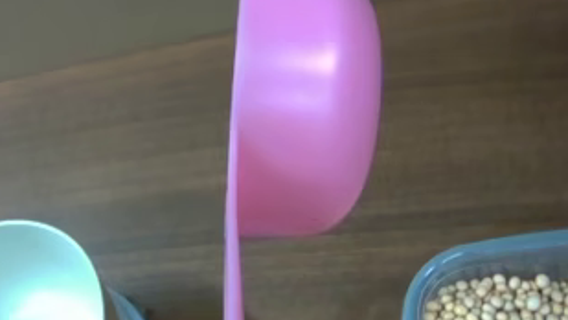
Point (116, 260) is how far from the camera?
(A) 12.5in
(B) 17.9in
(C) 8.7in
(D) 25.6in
(B) 17.9in

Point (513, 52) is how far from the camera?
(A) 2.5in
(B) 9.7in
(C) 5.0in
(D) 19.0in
(D) 19.0in

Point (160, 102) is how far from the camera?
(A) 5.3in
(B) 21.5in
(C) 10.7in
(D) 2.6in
(B) 21.5in

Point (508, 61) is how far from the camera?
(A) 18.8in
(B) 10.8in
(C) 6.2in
(A) 18.8in

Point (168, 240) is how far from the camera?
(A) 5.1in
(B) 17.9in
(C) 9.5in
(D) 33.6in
(B) 17.9in

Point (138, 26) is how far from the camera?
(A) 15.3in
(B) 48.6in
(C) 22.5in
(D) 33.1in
(C) 22.5in

